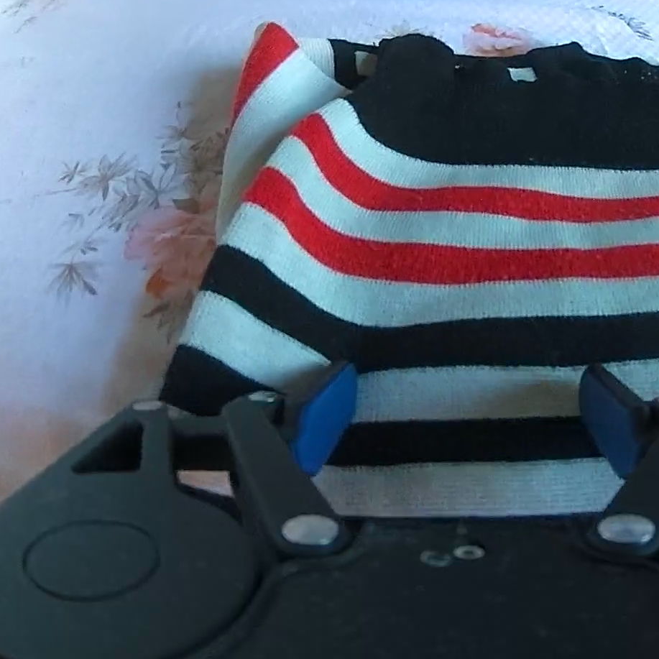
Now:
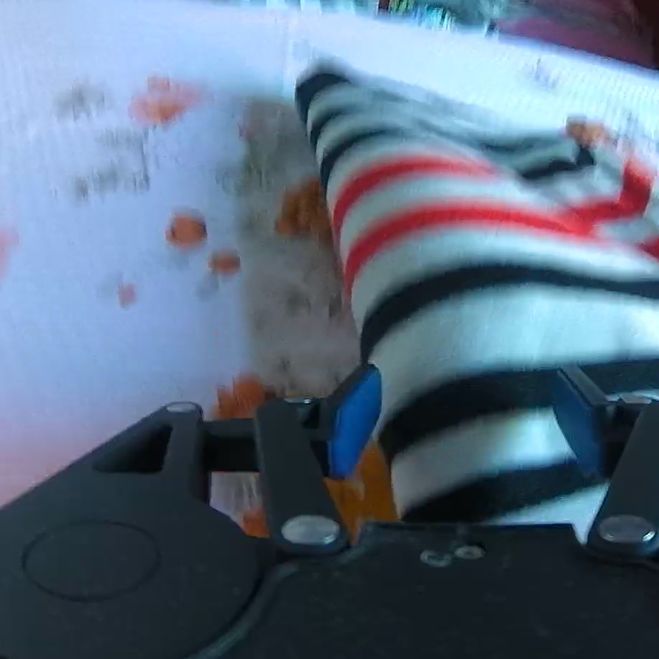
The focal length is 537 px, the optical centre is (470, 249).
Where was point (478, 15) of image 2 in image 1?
out of view
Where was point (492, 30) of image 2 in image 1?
out of view
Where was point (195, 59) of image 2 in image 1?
[506, 11]
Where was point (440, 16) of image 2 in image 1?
out of view
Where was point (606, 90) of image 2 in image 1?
out of view
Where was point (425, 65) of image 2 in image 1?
out of view
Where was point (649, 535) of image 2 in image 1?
on the gripper
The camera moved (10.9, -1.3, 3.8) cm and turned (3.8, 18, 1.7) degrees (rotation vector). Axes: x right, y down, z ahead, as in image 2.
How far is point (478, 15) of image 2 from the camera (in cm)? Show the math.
Match in image 1: out of view, so can't triangulate
Depth ≈ 104.0 cm
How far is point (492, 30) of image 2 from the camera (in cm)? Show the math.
Match in image 1: out of view, so can't triangulate
Depth ≈ 101.0 cm
